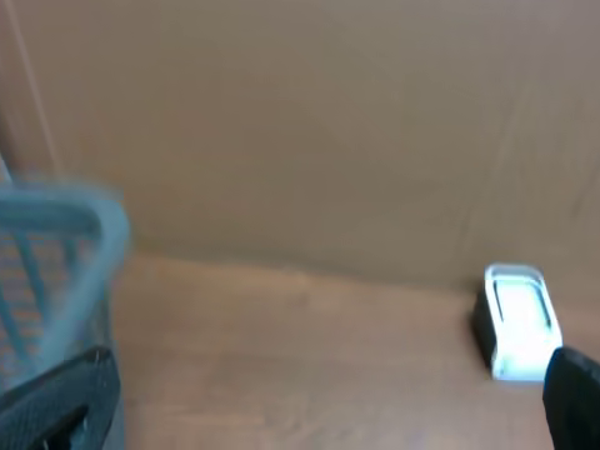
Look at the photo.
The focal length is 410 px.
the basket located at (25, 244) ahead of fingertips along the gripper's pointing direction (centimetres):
19.5
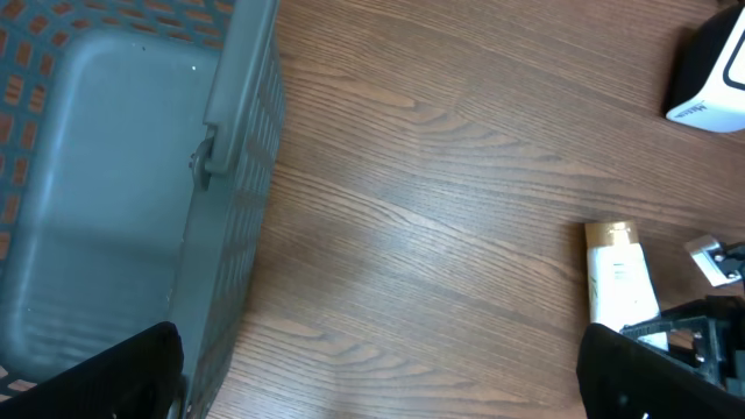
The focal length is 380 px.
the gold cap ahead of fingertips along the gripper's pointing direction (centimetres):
28.8
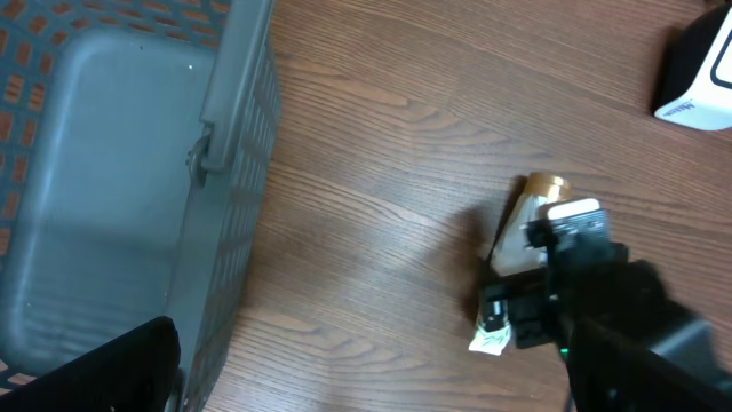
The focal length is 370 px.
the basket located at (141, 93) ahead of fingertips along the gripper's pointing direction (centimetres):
34.7
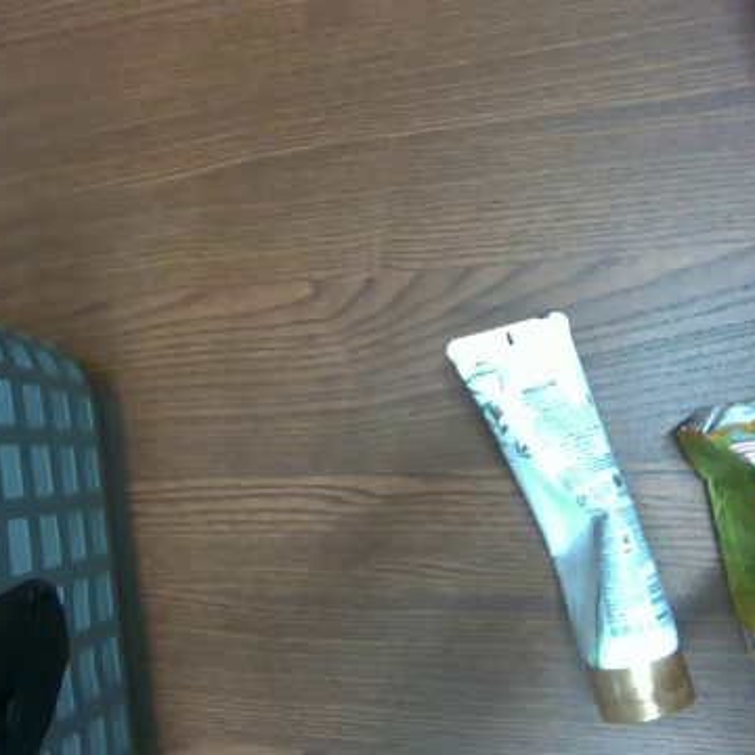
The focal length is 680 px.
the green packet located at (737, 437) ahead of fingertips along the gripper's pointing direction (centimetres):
20.7
